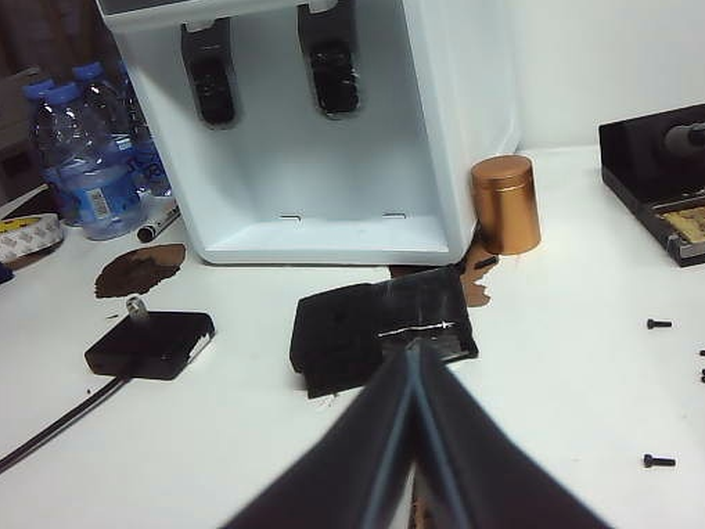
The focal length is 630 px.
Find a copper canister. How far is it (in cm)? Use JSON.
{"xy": [502, 179], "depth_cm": 44.8}
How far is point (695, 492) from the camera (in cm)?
26.6
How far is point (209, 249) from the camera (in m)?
0.543
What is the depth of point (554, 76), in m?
0.619
